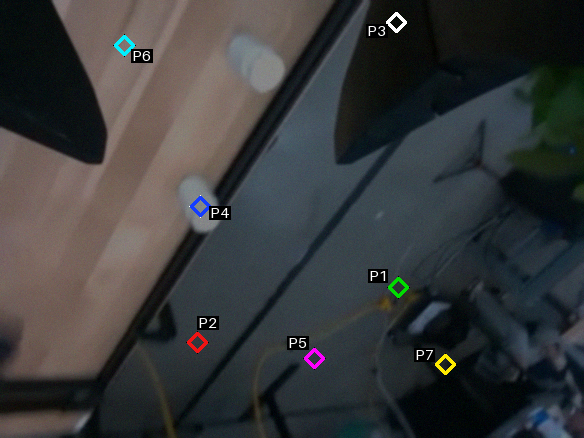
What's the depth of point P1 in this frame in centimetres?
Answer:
291 cm
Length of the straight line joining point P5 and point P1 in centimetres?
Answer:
85 cm
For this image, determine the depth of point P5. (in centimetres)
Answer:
307 cm
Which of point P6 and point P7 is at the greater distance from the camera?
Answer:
point P7
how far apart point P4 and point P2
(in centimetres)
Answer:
199 cm
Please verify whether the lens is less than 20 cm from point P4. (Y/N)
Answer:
N
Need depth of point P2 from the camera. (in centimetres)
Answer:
227 cm
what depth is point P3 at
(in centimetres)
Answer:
7 cm
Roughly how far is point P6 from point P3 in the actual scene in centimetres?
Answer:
39 cm
